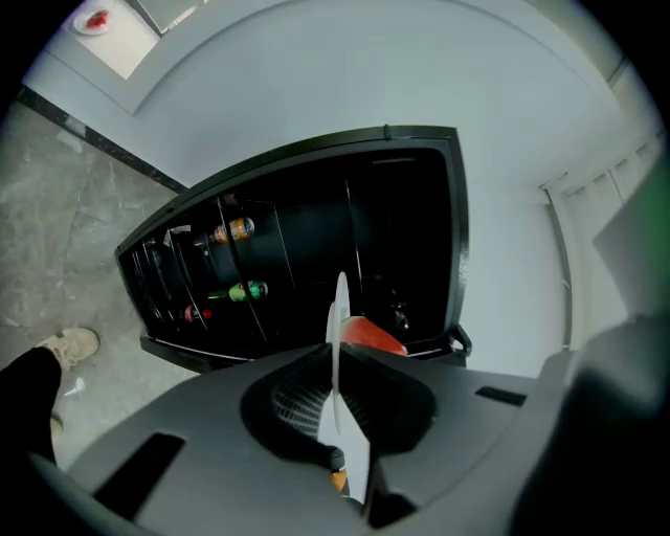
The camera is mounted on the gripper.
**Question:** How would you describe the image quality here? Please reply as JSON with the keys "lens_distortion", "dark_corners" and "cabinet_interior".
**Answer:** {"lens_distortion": "strong fisheye", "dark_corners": true, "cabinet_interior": "dark"}

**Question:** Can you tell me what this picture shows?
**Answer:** A wide-angle view from a gripper shows an open black cabinet or fridge with a few colourful cans and bottles on its shelves, with a grey floor and someone's foot off to the left.

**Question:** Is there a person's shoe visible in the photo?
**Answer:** Yes, a light-coloured shoe is visible on the floor at the left.

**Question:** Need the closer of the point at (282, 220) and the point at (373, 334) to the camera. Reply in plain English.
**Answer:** Comparing how far the point at (282, 220) and the point at (373, 334) are from the camera, the nearer is the point at (373, 334).

